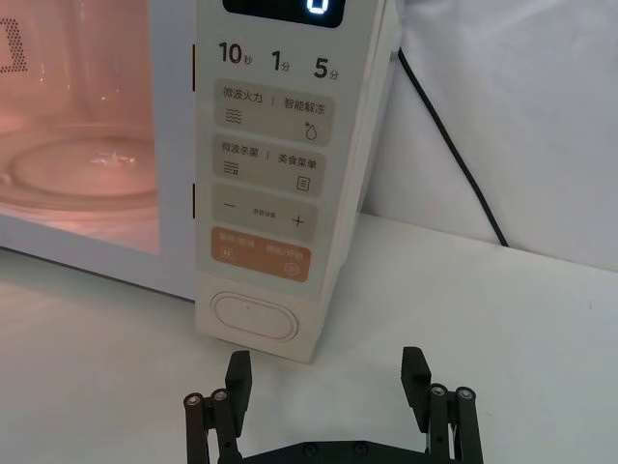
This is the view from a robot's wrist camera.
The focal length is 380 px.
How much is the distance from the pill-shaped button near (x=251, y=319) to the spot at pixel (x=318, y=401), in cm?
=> 6.8 centimeters
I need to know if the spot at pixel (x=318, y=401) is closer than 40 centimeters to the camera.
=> yes
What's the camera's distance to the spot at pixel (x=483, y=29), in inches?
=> 15.2 inches
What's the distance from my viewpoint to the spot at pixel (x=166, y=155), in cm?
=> 20.5 centimeters
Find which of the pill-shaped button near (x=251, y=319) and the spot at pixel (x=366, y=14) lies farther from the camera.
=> the pill-shaped button near (x=251, y=319)
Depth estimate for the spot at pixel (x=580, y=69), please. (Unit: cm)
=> 37.5 centimeters
